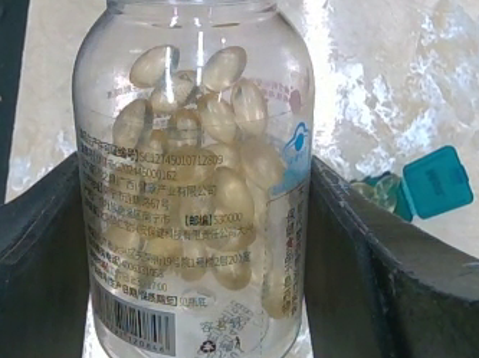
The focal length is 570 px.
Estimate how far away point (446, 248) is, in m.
0.088
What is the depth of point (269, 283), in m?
0.113
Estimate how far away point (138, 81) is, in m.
0.099
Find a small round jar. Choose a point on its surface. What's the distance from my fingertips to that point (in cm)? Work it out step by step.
Where the fingertips would meet: pixel (198, 166), depth ≈ 14.9 cm
Small round jar: pixel (194, 78), depth ≈ 9.8 cm
Forward = object depth - fingertip depth = 9.8 - 14.9 = -5.1 cm
Right of the fingertips ≈ 0.0 cm
Down from the fingertips ≈ -2.1 cm
Total distance = √(forward² + right² + down²) = √((-5.1)² + 0.0² + (-2.1)²) = 5.5 cm
